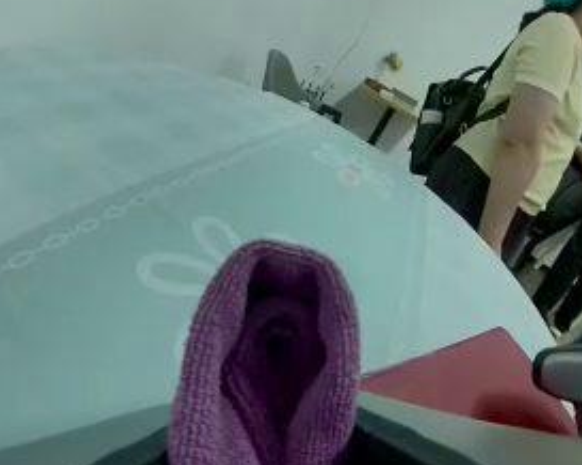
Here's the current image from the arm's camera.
I'd like the distance from the camera to the surface at 367,35. Measure in centimeters. Digits only.
Answer: 239.3
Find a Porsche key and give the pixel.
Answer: Not in this picture
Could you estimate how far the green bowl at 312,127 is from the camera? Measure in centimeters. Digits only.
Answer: Not in frame
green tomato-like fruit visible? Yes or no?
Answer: No
Using depth, how far is the cloth at 261,399 from the surface at 461,33? Measure in centimeters. Digits only.
Answer: 300.6
